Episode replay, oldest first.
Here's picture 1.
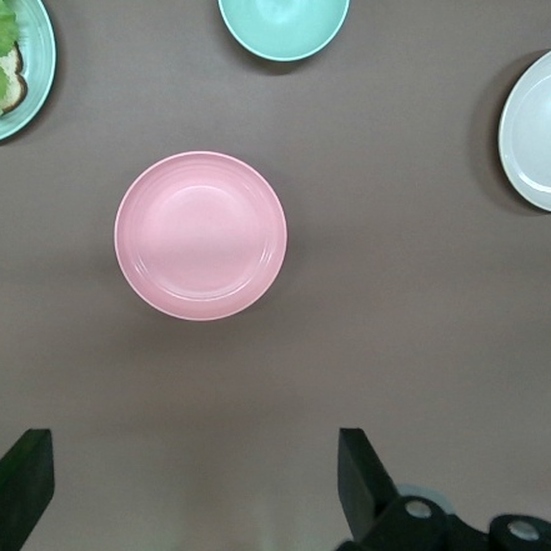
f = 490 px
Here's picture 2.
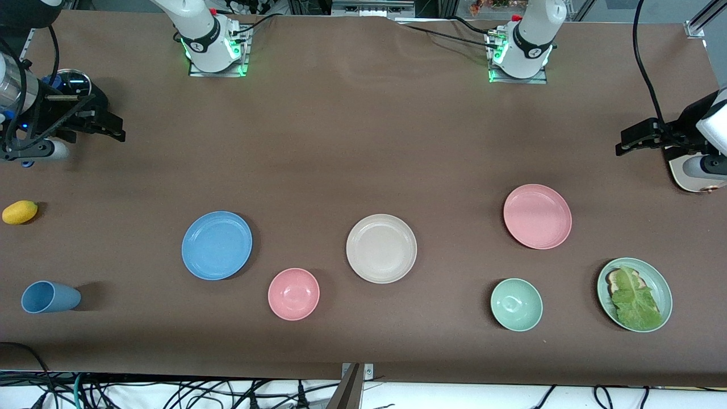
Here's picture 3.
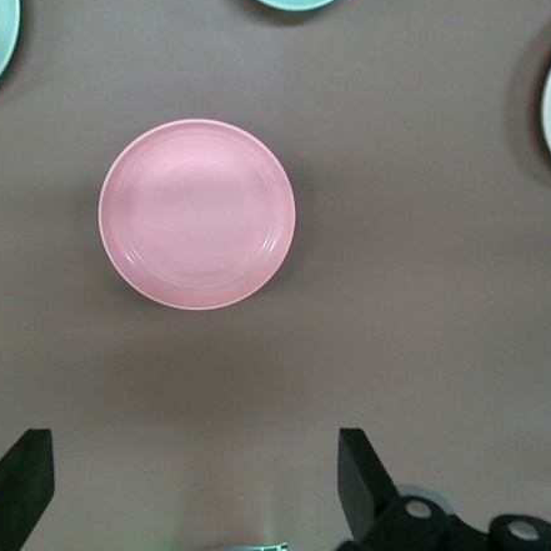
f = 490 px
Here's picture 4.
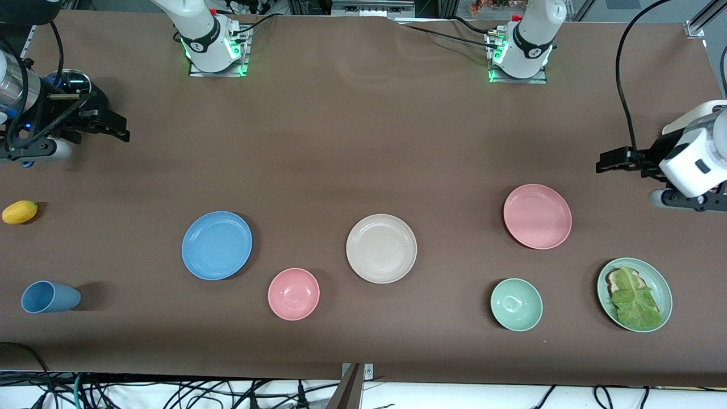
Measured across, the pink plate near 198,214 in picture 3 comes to 19.9cm.
